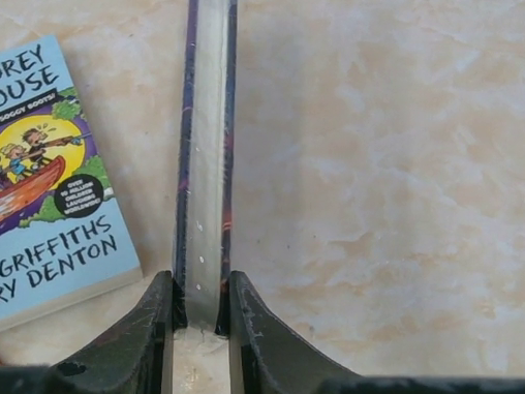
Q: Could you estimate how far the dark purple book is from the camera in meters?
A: 0.150
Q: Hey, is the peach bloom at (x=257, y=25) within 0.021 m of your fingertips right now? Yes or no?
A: No peach bloom in view
